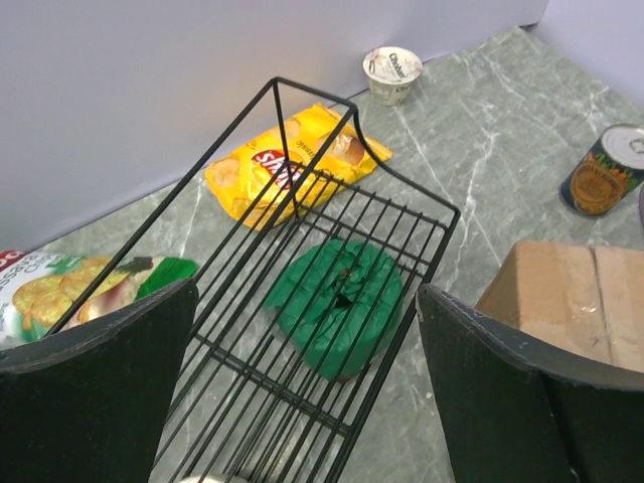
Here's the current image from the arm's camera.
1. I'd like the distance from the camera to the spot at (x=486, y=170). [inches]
23.6in
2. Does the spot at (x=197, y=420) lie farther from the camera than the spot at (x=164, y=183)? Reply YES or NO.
NO
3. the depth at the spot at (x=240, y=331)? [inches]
19.0in
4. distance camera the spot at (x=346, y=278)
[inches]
14.6in
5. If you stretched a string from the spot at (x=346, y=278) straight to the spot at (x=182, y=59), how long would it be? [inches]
13.5in
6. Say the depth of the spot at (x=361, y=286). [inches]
14.4in
